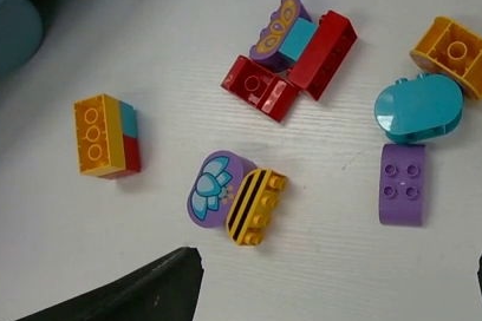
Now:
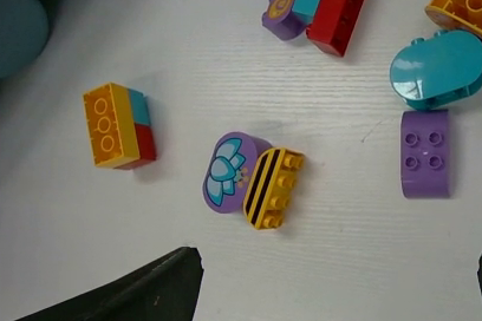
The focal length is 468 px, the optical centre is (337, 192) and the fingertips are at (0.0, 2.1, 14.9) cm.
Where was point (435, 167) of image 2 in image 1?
[410, 197]
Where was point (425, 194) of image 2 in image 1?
[400, 221]
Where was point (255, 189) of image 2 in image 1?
[239, 206]
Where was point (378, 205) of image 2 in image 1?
[355, 230]
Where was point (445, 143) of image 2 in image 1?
[421, 176]
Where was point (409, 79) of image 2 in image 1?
[392, 114]
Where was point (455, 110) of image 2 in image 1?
[431, 146]
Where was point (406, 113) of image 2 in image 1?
[387, 146]
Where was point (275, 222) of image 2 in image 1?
[255, 239]
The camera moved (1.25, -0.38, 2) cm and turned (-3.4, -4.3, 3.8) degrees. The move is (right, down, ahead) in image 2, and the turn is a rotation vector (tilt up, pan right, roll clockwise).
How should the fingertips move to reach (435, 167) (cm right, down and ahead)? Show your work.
In image 1: (410, 197)
Lens distortion: small, but the parallax is too slight for a reliable depth
Depth ≈ 30.7 cm
Right of the camera = (x - centre x) * depth / focal length = (435 - 337) * 30.7 / 468 = 6.4 cm
Down from the camera = (y - centre y) * depth / focal length = (167 - 192) * 30.7 / 468 = -1.6 cm
From the fingertips = (right, down, depth) - fingertips = (6.4, -1.6, 30.7) - (0.0, 2.1, 14.9) = (6.4, -3.7, 15.8) cm
Would the fingertips close on that exact spot? no
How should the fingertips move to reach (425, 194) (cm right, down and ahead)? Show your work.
In image 1: (400, 221)
Lens distortion: small
With the camera's turn undone = (400, 221) rotated by (3.4, 4.3, -3.8) degrees = (437, 188)
Parallax in x = 437 - 425 = 12 px
Pixels from centre = 437 - 337 = 100 px
Depth = (focal length * move right - pixels from centre * move ahead) / parallax = (468 * 1.25 - 100 * 2) / 12 = (585 - 200) / 12 = 385 / 12 = 32.1 cm
Right of the camera = (x - centre x) * depth / focal length = (425 - 337) * 32.1 / 468 = 6.0 cm
Down from the camera = (y - centre y) * depth / focal length = (194 - 192) * 32.1 / 468 = 0.1 cm
From the fingertips = (right, down, depth) - fingertips = (6.0, 0.1, 32.1) - (0.0, 2.1, 14.9) = (6.0, -2.0, 17.2) cm
Would the fingertips close on that exact spot? no
